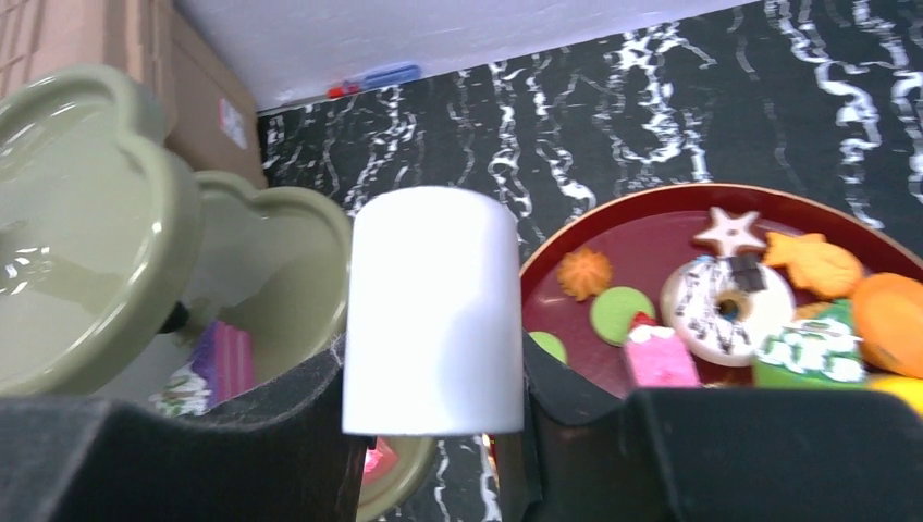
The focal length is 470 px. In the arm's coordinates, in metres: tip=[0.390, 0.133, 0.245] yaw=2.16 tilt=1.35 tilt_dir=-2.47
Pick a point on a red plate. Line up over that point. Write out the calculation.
Red plate: pixel (653, 234)
Going straight down, the gripper lands at: (437, 321)
Gap right in the image ≈ 0.094 m
Gap up in the image ≈ 0.136 m
Image right, in the arm's axes = (cos(yaw), sin(yaw)) = (cos(2.16), sin(2.16)) = (-0.556, 0.831)
Image up, in the arm's axes = (-sin(yaw), cos(yaw)) = (-0.831, -0.556)
Move = gap right * image right + gap up * image up = 0.094 * (-0.556, 0.831) + 0.136 * (-0.831, -0.556) = (-0.165, 0.002) m
Target = tip + move = (0.390, 0.133) + (-0.165, 0.002) = (0.225, 0.135) m
Length of the move = sqrt((-0.165)^2 + 0.002^2) = 0.165 m
Lined up before moving (within 0.02 m)? 0.165 >= 0.02, so no
